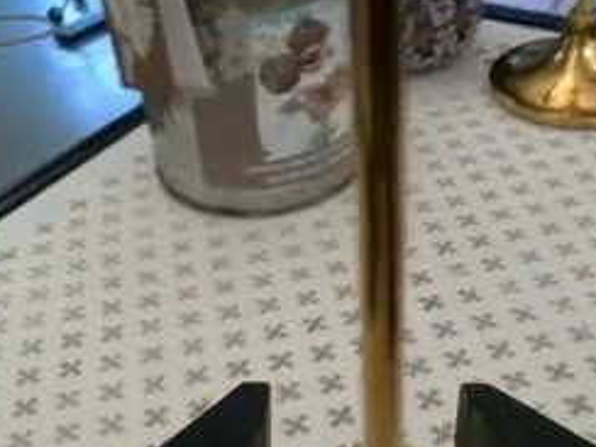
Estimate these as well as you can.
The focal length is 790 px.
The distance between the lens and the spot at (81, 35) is 3034 mm.
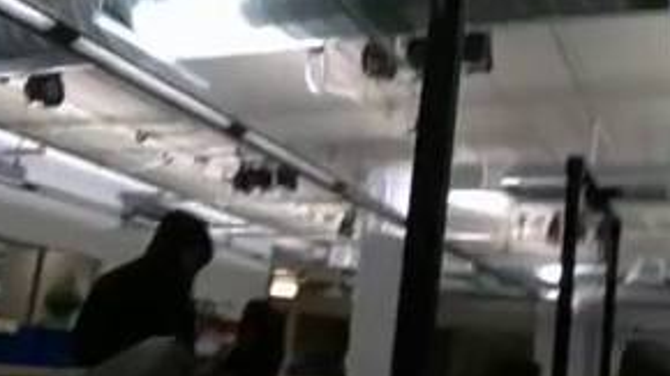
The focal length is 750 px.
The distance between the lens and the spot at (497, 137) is 4659 mm.
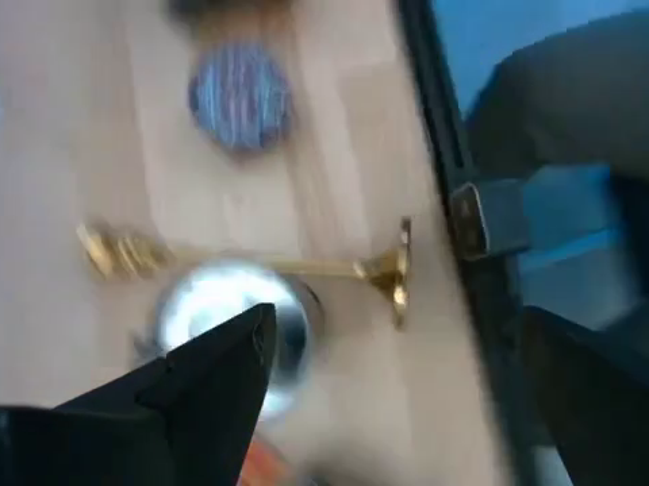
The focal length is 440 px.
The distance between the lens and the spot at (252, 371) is 90 mm.
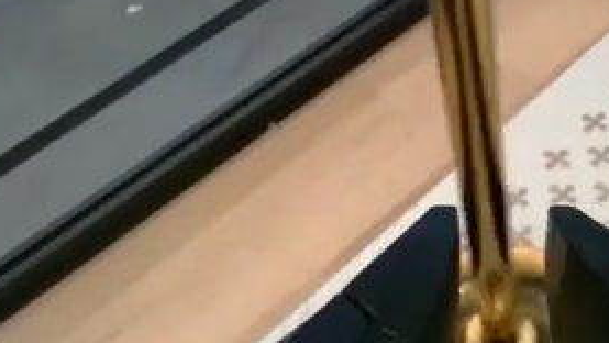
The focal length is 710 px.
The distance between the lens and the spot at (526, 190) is 173 mm.
